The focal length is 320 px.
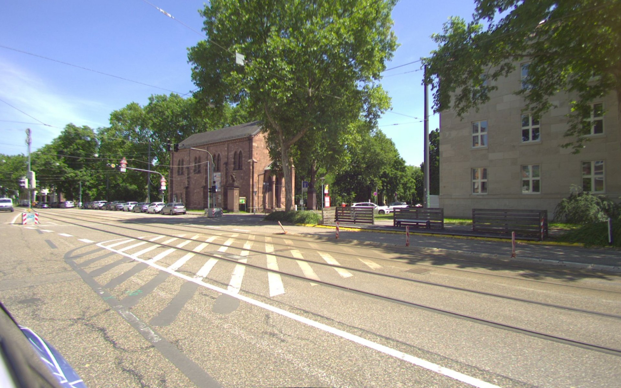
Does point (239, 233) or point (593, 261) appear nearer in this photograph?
point (593, 261)

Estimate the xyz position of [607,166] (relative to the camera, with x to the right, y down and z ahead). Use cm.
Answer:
(1816, -156, 1939)

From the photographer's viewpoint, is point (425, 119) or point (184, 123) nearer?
point (425, 119)

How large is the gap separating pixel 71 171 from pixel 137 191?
17.1 meters

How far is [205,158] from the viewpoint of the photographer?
46.9m

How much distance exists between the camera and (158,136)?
202ft

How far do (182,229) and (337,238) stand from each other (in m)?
7.65

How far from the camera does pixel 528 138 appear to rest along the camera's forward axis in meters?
22.4

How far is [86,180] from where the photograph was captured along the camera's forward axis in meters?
77.6

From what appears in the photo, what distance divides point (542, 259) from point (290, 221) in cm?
1712

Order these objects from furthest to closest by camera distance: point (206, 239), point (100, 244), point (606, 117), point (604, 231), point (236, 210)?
1. point (236, 210)
2. point (606, 117)
3. point (604, 231)
4. point (206, 239)
5. point (100, 244)

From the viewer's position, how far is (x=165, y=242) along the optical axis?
1082cm

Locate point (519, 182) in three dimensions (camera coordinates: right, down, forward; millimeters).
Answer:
(14956, -675, 22573)

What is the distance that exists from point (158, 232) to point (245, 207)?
27.7 metres

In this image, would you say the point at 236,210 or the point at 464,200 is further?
the point at 236,210

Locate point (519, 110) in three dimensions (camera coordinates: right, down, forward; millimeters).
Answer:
(14989, -5636, 22623)

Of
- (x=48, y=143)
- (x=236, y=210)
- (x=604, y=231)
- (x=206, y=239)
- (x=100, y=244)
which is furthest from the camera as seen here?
(x=48, y=143)

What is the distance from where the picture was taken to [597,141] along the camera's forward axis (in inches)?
778

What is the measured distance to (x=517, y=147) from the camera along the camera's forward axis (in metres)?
22.7

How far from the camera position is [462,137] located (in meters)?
25.3

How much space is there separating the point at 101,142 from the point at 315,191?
6044cm

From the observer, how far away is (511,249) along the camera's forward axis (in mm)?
9630

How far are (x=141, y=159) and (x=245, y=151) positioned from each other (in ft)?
104
